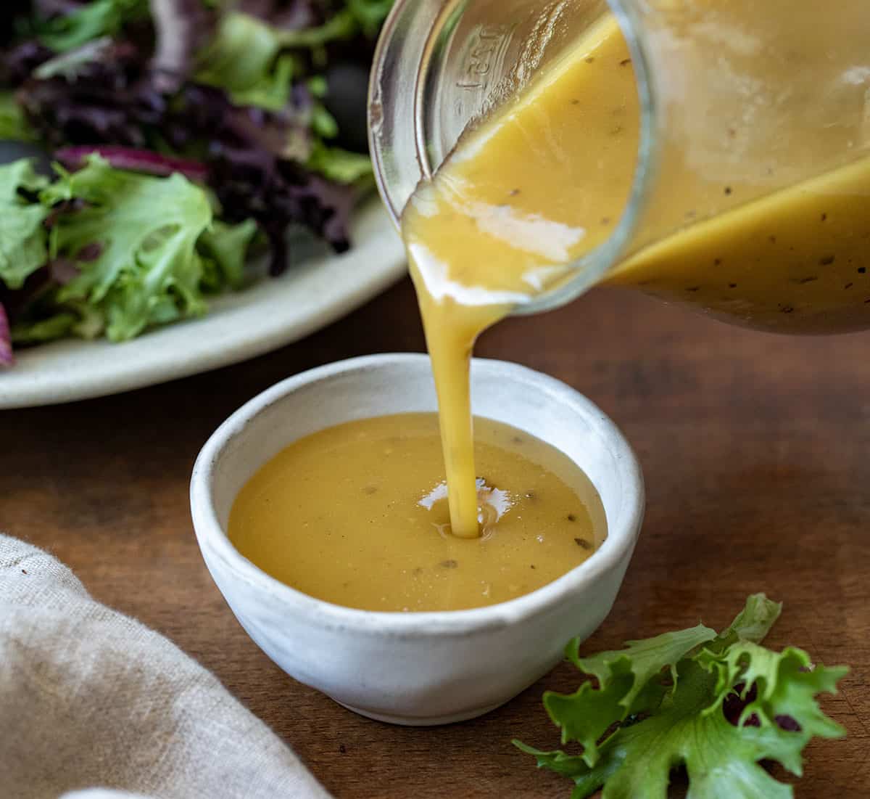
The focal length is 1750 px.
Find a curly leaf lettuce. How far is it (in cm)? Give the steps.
Pixel: (131, 244)
Edge pixels: (86, 161), (173, 319)
Apparent size = sqrt((173 - 86)**2 + (319 - 161)**2) = 180 px
True size ~ 5.3 cm
Depth = focal length * true size / apparent size = 1750 * 5.3 / 180 = 51.5 cm
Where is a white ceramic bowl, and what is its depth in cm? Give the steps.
Pixel: (438, 640)
Edge pixels: (197, 532), (626, 559)
Apparent size = sqrt((626 - 197)**2 + (559 - 532)**2) = 430 px
True size ~ 9.2 cm
Depth = focal length * true size / apparent size = 1750 * 9.2 / 430 = 37.4 cm
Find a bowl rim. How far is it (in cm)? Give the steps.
Pixel: (419, 620)
Edge pixels: (193, 509), (642, 519)
Apparent size = sqrt((642 - 193)**2 + (519 - 509)**2) = 449 px
True size ~ 9.6 cm
Depth = focal length * true size / apparent size = 1750 * 9.6 / 449 = 37.4 cm
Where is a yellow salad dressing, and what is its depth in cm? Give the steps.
Pixel: (401, 518)
Edge pixels: (231, 515), (602, 518)
Apparent size = sqrt((602 - 231)**2 + (518 - 515)**2) = 371 px
True size ~ 8.5 cm
Depth = focal length * true size / apparent size = 1750 * 8.5 / 371 = 40.1 cm
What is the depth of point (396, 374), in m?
0.433
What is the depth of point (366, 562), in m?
0.387
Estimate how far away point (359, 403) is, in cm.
43.2
